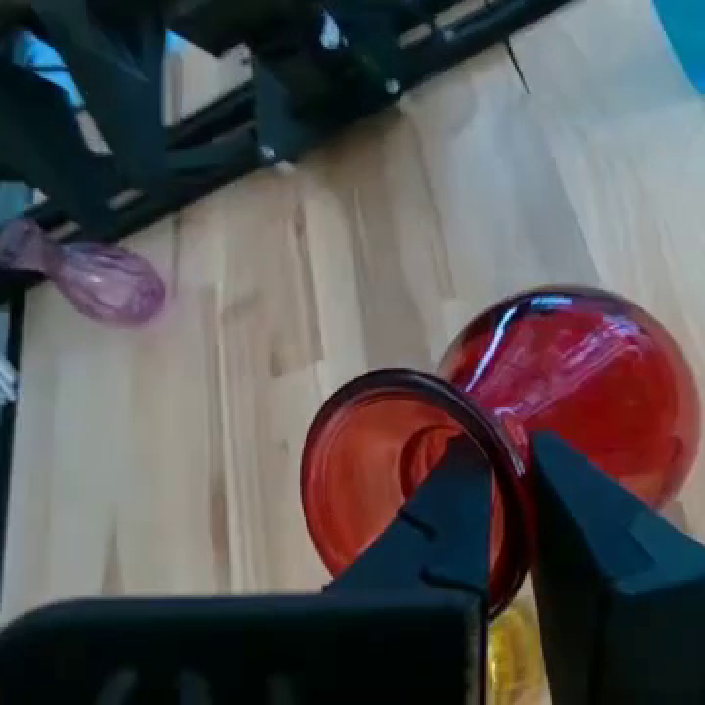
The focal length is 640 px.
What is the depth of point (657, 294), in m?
0.29
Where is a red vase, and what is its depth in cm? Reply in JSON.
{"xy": [563, 363], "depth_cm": 13.5}
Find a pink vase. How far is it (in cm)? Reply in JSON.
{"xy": [102, 275], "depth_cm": 46.5}
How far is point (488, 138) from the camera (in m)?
0.42
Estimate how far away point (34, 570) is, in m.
0.48
